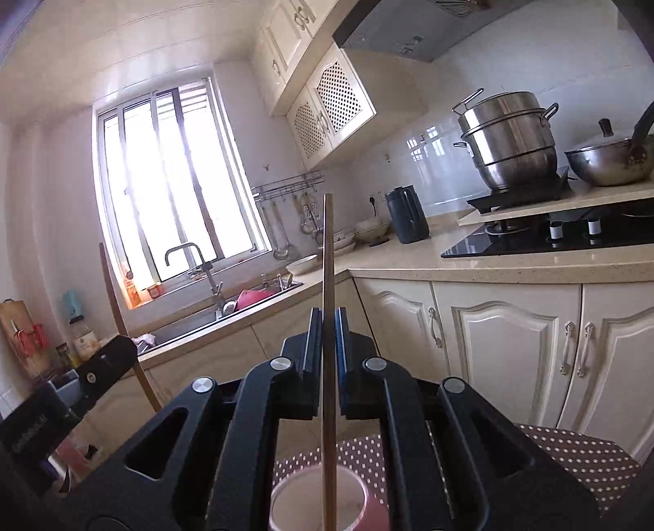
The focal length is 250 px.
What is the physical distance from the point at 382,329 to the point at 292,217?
0.88 metres

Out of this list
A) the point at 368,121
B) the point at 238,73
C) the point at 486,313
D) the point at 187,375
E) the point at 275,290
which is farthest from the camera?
the point at 238,73

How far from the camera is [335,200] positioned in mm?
1637

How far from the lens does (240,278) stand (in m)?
1.36

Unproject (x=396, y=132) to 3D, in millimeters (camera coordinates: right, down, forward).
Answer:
(368, -648, 1240)

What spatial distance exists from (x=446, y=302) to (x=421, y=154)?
862mm

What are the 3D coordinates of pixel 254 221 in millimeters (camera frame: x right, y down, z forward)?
(-453, -183, 1483)

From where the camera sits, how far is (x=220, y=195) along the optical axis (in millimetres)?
1443

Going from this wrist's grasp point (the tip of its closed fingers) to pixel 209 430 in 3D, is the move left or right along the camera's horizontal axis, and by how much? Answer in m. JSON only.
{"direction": "left", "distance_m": 0.036}

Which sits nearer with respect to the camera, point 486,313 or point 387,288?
point 486,313

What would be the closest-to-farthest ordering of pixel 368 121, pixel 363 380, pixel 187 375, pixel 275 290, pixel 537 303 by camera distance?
pixel 363 380 → pixel 537 303 → pixel 187 375 → pixel 368 121 → pixel 275 290

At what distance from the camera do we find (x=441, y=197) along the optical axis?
118.2cm

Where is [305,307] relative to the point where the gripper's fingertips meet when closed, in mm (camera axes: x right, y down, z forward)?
(-86, 173, 788)

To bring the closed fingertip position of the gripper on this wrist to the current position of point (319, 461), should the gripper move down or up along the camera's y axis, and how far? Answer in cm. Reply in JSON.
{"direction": "down", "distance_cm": 25.3}

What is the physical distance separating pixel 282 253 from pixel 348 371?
4.654 feet

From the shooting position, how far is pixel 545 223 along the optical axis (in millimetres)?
503

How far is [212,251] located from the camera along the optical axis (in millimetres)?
1409

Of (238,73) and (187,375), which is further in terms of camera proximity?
(238,73)

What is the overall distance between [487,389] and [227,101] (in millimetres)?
2003

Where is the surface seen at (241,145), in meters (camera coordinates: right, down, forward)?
(-0.548, -0.668, 1.422)

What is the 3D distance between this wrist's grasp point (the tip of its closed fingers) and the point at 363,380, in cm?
5.6

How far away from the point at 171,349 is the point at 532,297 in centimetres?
103.0

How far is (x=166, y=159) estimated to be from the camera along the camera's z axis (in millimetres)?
1295

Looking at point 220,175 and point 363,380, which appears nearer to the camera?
point 363,380

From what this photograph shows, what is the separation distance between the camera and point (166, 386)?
26.07 inches

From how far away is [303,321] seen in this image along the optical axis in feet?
2.98

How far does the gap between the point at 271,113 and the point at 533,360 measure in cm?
177.8
